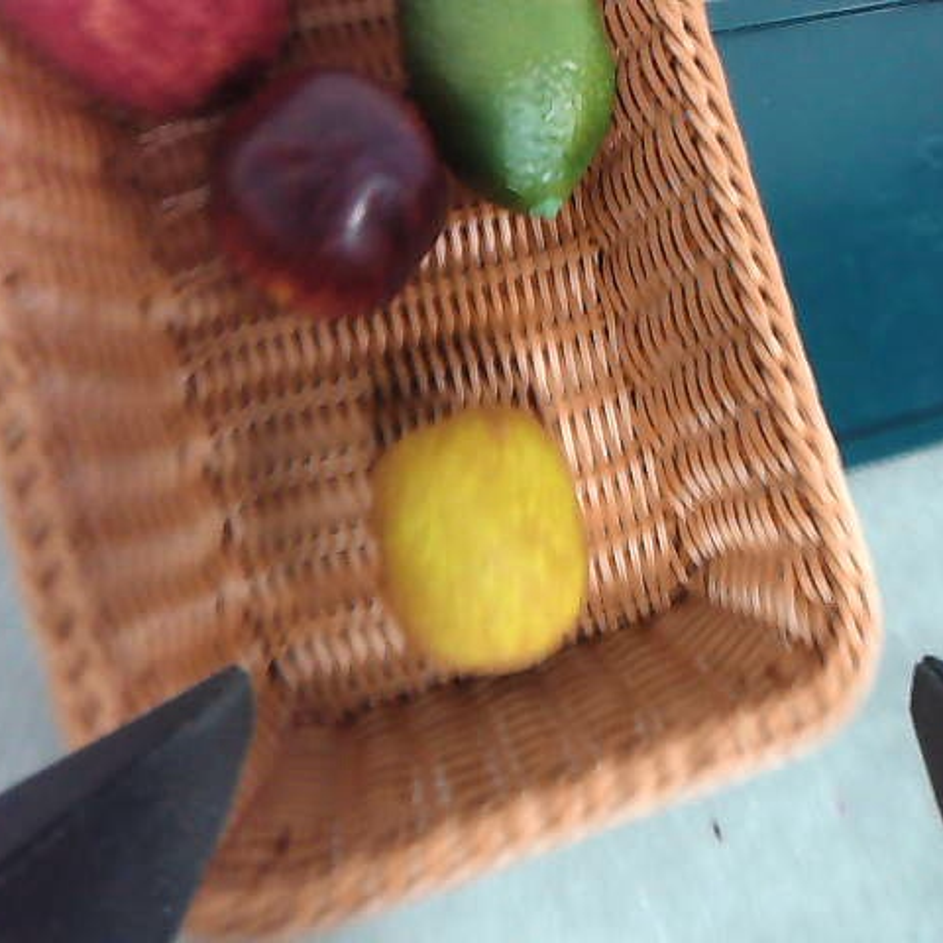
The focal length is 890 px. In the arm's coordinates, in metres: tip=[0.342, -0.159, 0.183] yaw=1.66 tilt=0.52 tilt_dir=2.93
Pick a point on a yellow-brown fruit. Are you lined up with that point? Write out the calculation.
Yellow-brown fruit: at (478, 537)
Going straight down, the gripper lands at: (523, 646)
Gap right in the picture: about -0.012 m
Gap up in the picture: about 0.027 m
Picture right, in the arm's axes = (cos(yaw), sin(yaw)) = (cos(1.66), sin(1.66)) = (-0.089, 0.996)
Picture up, in the arm's axes = (-sin(yaw), cos(yaw)) = (-0.996, -0.089)
Move = gap right * picture right + gap up * picture up = -0.012 * (-0.089, 0.996) + 0.027 * (-0.996, -0.089) = (-0.026, -0.014) m
Target = tip + move = (0.342, -0.159) + (-0.026, -0.014) = (0.316, -0.173) m
Distance to move = sqrt((-0.026)^2 + (-0.014)^2) = 0.030 m
Lined up (within 0.02 m)? 0.030 >= 0.02, so no
